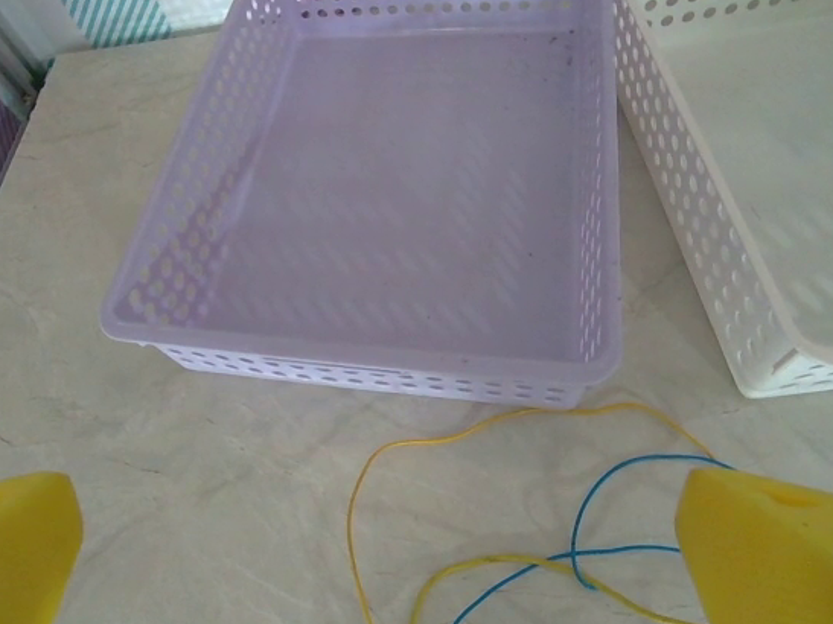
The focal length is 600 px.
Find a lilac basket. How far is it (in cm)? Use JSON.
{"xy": [382, 210], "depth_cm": 40.9}
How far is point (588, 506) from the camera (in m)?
0.297
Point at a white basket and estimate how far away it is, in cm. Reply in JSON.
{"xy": [743, 54], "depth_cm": 41.9}
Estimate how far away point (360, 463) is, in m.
0.328
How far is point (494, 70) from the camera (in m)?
0.456
